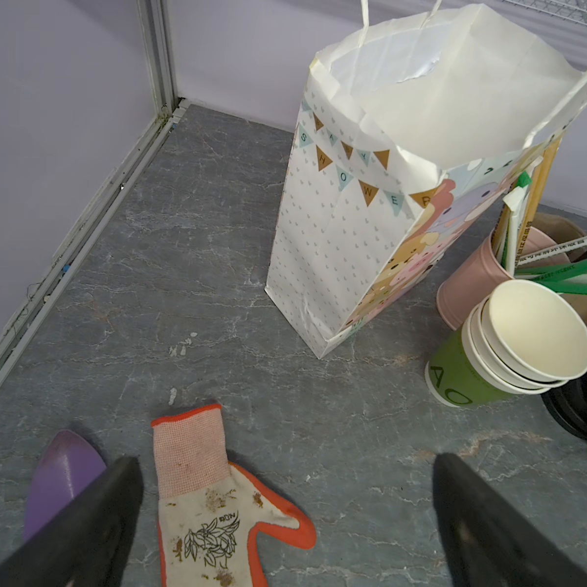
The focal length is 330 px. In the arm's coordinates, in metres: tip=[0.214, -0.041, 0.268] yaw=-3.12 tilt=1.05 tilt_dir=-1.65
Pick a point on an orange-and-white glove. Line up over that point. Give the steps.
Orange-and-white glove: at (217, 506)
Going straight down, the gripper lands at: (236, 502)
Error right in the picture ~ -0.017 m
Error up in the picture ~ -0.003 m
Picture right, in the arm's axes = (cos(yaw), sin(yaw)) = (cos(-3.12), sin(-3.12)) = (-1.000, -0.022)
Picture up, in the arm's axes = (-sin(yaw), cos(yaw)) = (0.022, -1.000)
Move = error right * picture right + error up * picture up = -0.017 * (-1.000, -0.022) + (-0.003) * (0.022, -1.000) = (0.017, 0.003) m
Target = tip + move = (0.214, -0.041) + (0.017, 0.003) = (0.231, -0.038) m
Distance to move = sqrt(0.017**2 + 0.003**2) = 0.017 m
Lined up to begin with (within 0.02 m)? 0.017 < 0.02, so yes
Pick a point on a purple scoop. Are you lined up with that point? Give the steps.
Purple scoop: at (70, 465)
Going straight down, the gripper lands at: (236, 502)
Error right in the picture ~ -0.152 m
Error up in the picture ~ 0.027 m
Picture right, in the arm's axes = (cos(yaw), sin(yaw)) = (cos(-3.12), sin(-3.12)) = (-1.000, -0.022)
Picture up, in the arm's axes = (-sin(yaw), cos(yaw)) = (0.022, -1.000)
Move = error right * picture right + error up * picture up = -0.152 * (-1.000, -0.022) + 0.027 * (0.022, -1.000) = (0.153, -0.024) m
Target = tip + move = (0.214, -0.041) + (0.153, -0.024) = (0.367, -0.065) m
Distance to move = sqrt(0.153**2 + (-0.024)**2) = 0.155 m
Lined up (within 0.02 m)? 0.155 >= 0.02, so no
